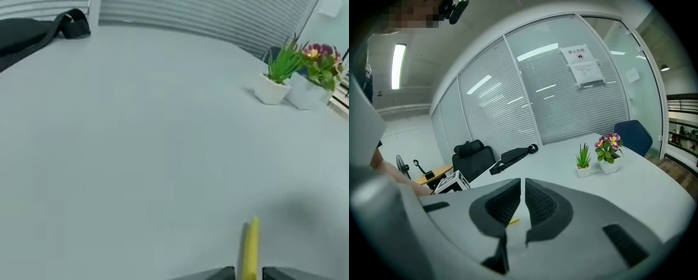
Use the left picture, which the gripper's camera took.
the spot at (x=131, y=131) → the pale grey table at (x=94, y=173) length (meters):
0.061
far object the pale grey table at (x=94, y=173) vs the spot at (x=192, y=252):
pale grey table at (x=94, y=173)
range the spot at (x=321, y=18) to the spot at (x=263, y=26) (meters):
0.631
